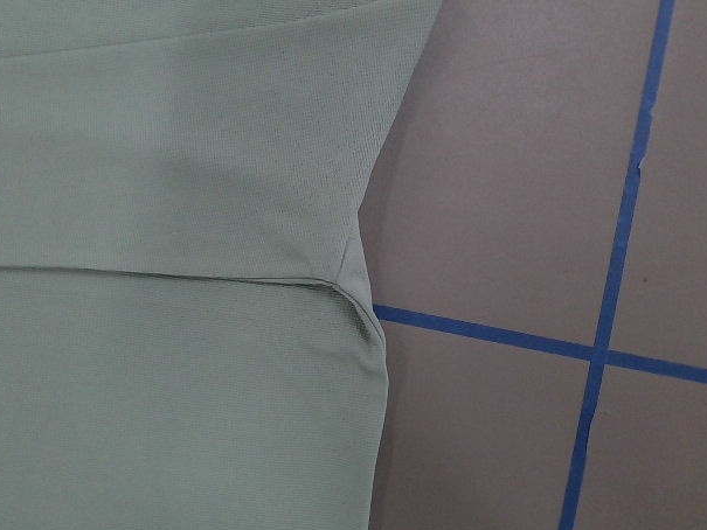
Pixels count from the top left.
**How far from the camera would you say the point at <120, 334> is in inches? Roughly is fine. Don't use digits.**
fifteen inches

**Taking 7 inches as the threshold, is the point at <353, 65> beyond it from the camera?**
yes

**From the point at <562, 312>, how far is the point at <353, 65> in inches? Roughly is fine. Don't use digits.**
nine inches

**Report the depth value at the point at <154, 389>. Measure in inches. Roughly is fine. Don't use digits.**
fifteen inches

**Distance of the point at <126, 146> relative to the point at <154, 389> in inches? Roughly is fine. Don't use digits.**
seven inches

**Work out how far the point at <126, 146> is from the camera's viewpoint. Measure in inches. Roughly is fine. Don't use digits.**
fifteen inches

